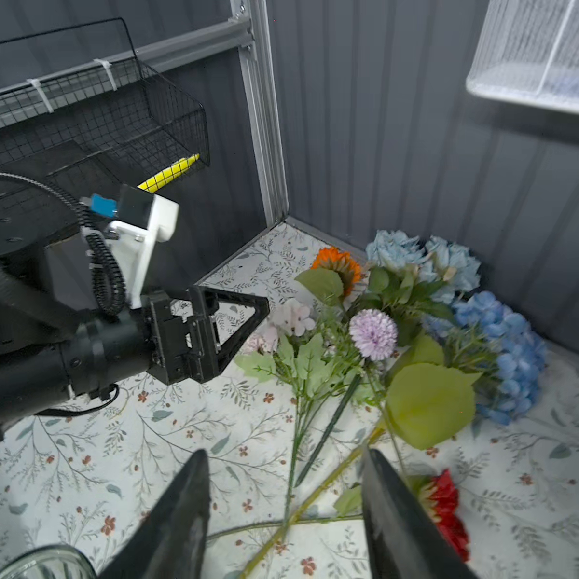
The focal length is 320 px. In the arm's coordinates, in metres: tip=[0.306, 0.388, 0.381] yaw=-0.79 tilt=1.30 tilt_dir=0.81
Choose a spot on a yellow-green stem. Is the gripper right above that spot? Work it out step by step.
Yellow-green stem: pixel (323, 489)
Going straight down, the gripper lands: below the picture
Offset right in the picture ≈ 0.013 m
Offset up in the picture ≈ 0.100 m
Picture right, in the arm's axes = (cos(yaw), sin(yaw)) = (cos(-0.79), sin(-0.79)) = (0.704, -0.710)
Picture up, in the arm's axes = (-sin(yaw), cos(yaw)) = (0.710, 0.704)
Move = offset right * picture right + offset up * picture up = 0.013 * (0.704, -0.710) + 0.100 * (0.710, 0.704) = (0.080, 0.061) m
Goal = tip + move = (0.306, 0.388) + (0.080, 0.061) = (0.386, 0.449) m
Distance to move = sqrt(0.080^2 + 0.061^2) = 0.101 m
Lined up (within 0.02 m)? 0.101 >= 0.02, so no
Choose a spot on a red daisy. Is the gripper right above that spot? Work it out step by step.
Red daisy: pixel (448, 505)
Going straight down, the gripper lands: below the picture
Offset right in the picture ≈ 0.141 m
Offset up in the picture ≈ 0.064 m
Picture right, in the arm's axes = (cos(yaw), sin(yaw)) = (cos(-0.79), sin(-0.79)) = (0.704, -0.710)
Picture up, in the arm's axes = (-sin(yaw), cos(yaw)) = (0.710, 0.704)
Move = offset right * picture right + offset up * picture up = 0.141 * (0.704, -0.710) + 0.064 * (0.710, 0.704) = (0.145, -0.055) m
Goal = tip + move = (0.306, 0.388) + (0.145, -0.055) = (0.451, 0.333) m
Distance to move = sqrt(0.145^2 + (-0.055)^2) = 0.155 m
Lined up (within 0.02 m)? 0.155 >= 0.02, so no
